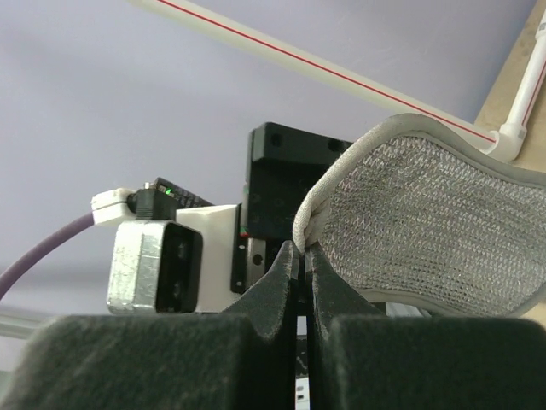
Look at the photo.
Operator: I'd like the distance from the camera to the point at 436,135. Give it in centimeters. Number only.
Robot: 12.9
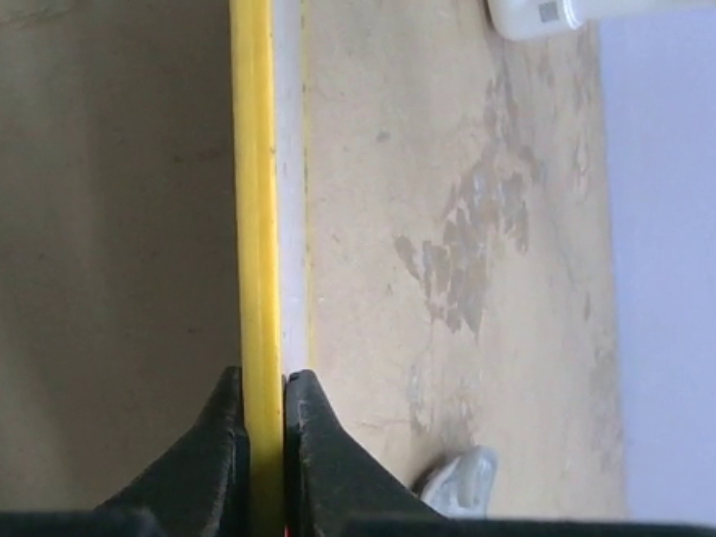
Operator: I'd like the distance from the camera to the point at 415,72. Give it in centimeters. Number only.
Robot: 38.4
